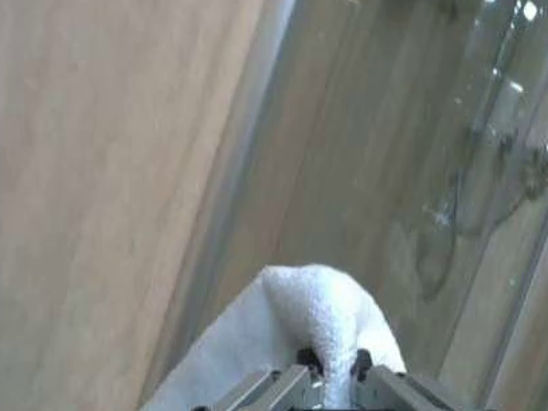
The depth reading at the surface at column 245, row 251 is 63.8 cm.
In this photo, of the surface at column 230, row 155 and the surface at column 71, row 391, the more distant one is the surface at column 230, row 155.
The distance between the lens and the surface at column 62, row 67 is 32.1 cm.
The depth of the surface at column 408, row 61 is 58.5 cm.
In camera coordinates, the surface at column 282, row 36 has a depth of 61.1 cm.
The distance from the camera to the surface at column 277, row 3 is 58.2 cm.
